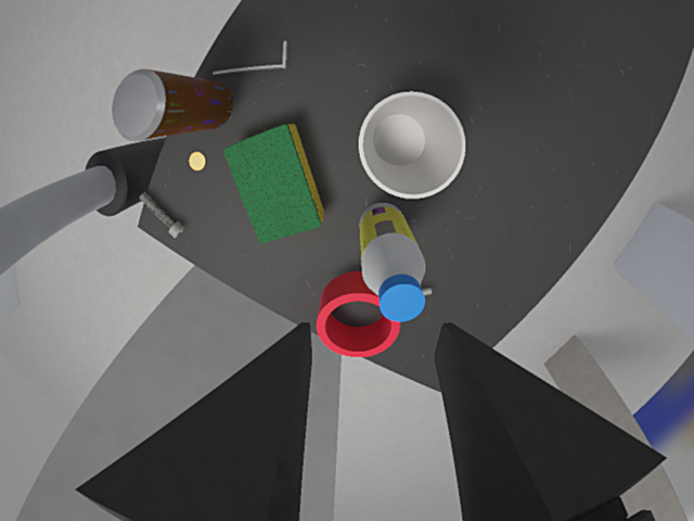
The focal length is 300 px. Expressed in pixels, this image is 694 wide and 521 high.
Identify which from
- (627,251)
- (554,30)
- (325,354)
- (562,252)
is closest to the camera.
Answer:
(554,30)

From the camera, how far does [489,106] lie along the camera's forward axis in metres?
0.261

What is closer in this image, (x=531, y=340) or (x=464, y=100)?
(x=464, y=100)

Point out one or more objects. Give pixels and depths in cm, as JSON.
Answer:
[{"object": "bolt", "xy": [163, 215], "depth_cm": 31.0}, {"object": "can", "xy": [168, 104], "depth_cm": 15.6}, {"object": "bottle", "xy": [392, 262], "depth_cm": 20.6}, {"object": "sponge", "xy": [275, 183], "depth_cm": 26.7}, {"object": "coin", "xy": [197, 161], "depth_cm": 29.2}, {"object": "cup", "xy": [412, 144], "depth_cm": 28.1}]

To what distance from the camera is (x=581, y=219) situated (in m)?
0.311

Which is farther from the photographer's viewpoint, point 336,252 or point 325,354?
point 325,354

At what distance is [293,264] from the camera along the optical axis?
0.350 metres

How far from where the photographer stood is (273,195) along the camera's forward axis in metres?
0.273

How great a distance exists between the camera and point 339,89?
10.28 inches

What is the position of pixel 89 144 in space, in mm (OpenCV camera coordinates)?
(-1231, -552, 955)

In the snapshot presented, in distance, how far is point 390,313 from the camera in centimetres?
19.3

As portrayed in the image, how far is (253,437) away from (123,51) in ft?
4.961

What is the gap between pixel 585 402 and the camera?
1.097 m

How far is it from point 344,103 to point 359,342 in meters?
0.277

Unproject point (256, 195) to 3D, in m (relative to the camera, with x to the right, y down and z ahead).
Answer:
(-0.088, -0.062, 0.273)

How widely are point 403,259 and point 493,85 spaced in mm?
223

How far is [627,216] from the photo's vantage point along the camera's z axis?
1.054 meters

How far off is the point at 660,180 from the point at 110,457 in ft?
7.883
